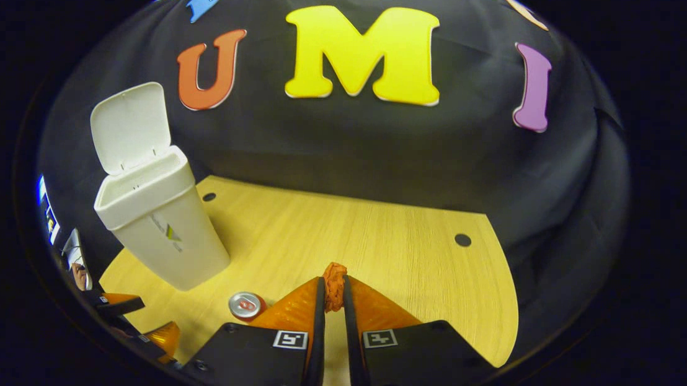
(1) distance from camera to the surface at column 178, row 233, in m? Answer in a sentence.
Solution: The camera is separated from the surface at column 178, row 233 by 0.252 m.
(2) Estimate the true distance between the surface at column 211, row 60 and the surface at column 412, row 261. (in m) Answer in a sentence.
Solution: The distance separating the surface at column 211, row 60 and the surface at column 412, row 261 is roughly 0.868 m.
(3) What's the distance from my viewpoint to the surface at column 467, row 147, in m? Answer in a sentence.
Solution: Along the camera's viewing axis, the surface at column 467, row 147 is 0.421 m out.
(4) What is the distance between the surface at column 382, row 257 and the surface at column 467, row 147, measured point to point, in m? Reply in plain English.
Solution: Straight-line distance, the surface at column 382, row 257 to the surface at column 467, row 147: 0.374 m.
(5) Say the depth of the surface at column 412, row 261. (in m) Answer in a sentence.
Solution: The camera is separated from the surface at column 412, row 261 by 0.430 m.
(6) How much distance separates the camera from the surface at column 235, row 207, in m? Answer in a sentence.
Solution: The surface at column 235, row 207 has a depth from the camera of 0.574 m.
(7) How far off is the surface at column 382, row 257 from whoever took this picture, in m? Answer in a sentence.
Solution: The surface at column 382, row 257 is at a depth of 0.442 m.
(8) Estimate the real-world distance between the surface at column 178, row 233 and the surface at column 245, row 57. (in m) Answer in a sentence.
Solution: Between the surface at column 178, row 233 and the surface at column 245, row 57, the distance is 0.518 m.
